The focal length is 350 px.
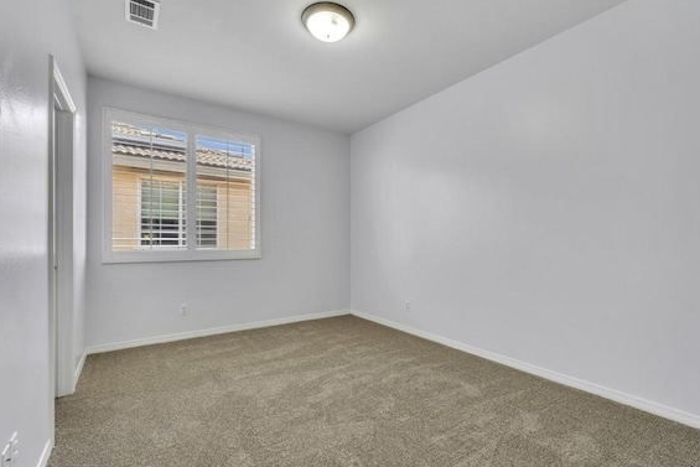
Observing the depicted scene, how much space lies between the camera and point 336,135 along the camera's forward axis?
17.2 feet

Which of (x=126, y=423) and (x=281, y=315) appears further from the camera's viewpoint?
(x=281, y=315)

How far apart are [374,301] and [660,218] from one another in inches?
129

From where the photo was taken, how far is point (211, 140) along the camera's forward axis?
4.21m

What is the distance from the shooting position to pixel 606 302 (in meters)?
2.47

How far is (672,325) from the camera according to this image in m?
2.16

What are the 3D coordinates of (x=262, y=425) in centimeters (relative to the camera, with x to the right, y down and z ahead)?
(-54, 119, 216)

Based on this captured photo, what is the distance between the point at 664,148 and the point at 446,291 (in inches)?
85.5

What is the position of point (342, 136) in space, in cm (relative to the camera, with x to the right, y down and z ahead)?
(-10, -146, 530)

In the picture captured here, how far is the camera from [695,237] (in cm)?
207

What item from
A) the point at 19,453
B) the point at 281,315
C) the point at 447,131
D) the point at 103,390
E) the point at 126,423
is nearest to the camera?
the point at 19,453

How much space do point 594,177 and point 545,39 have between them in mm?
1218

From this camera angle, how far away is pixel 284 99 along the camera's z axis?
4.07 m

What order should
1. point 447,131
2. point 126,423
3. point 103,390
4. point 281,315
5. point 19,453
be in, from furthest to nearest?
1. point 281,315
2. point 447,131
3. point 103,390
4. point 126,423
5. point 19,453

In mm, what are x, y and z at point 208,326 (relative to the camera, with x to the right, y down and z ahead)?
(-1659, 1098, 4148)

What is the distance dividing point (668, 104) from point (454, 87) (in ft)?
6.24

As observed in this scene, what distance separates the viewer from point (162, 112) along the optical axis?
3.93 meters

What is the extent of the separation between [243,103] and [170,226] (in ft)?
5.42

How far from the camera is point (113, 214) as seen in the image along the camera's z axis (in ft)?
11.9

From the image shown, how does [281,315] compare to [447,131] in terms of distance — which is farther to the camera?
[281,315]

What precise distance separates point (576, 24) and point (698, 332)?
7.54ft

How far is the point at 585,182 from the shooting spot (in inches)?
102

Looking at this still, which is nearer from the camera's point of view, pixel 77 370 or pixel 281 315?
pixel 77 370
